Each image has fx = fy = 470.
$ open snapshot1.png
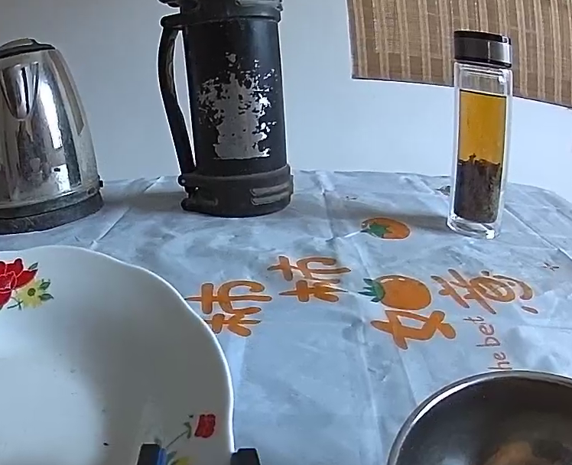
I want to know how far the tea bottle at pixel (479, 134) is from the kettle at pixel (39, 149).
0.508 m
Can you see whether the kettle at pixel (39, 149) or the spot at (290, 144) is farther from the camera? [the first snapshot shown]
The spot at (290, 144)
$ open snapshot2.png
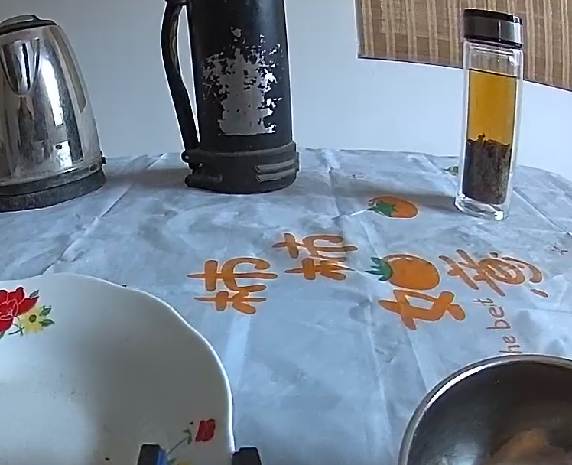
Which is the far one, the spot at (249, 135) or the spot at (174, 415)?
The spot at (249, 135)
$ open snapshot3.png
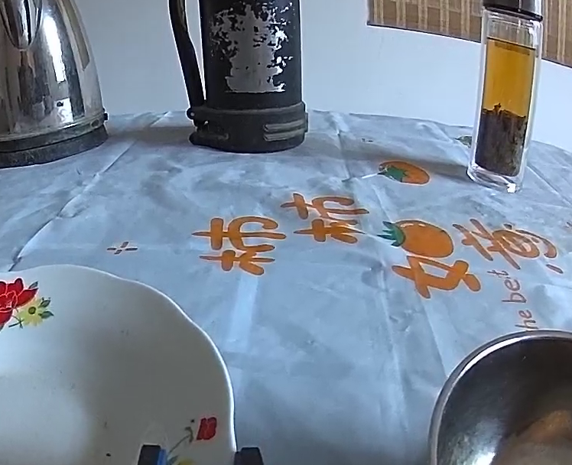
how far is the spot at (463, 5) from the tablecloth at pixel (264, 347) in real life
1.826 m
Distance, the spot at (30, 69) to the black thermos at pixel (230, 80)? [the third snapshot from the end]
0.243 m
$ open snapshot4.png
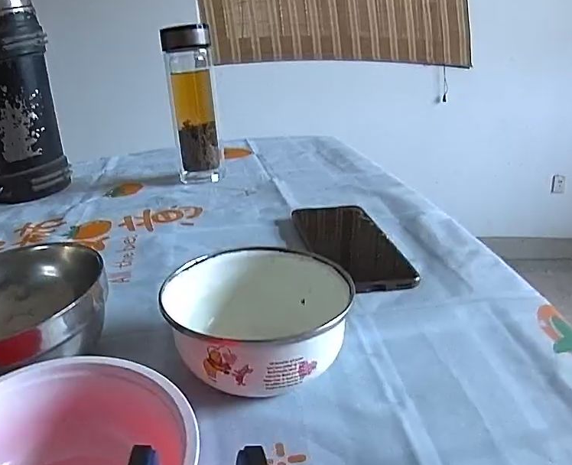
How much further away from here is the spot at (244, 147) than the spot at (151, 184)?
0.200 m
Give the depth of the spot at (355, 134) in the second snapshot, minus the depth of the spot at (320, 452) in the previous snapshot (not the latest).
1.666 m
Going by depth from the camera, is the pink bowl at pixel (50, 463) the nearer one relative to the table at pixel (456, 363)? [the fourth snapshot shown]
Yes
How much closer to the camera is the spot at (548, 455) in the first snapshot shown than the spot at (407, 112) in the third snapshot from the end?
1.646 m
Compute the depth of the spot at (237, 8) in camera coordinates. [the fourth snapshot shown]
1.827 m
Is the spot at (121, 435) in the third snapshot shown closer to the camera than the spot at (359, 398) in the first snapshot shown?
Yes
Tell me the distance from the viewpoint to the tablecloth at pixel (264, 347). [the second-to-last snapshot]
0.224 m
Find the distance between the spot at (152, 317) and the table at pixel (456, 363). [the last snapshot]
0.208 m
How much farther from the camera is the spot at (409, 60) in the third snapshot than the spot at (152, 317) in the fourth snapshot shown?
1.389 m
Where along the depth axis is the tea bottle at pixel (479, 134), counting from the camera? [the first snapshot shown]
0.473 m
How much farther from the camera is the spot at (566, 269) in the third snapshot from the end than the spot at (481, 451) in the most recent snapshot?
0.174 m
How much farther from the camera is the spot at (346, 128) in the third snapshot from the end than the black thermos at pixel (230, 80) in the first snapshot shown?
1.342 m
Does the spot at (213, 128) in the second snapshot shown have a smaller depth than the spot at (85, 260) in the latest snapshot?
No
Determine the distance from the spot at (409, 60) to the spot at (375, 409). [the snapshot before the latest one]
1.751 m
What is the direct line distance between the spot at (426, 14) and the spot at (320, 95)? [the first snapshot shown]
0.565 m
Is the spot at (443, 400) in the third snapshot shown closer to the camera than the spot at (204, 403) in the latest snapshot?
Yes
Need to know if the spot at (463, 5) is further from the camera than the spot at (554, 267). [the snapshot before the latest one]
Yes
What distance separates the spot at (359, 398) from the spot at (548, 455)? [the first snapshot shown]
0.116 m
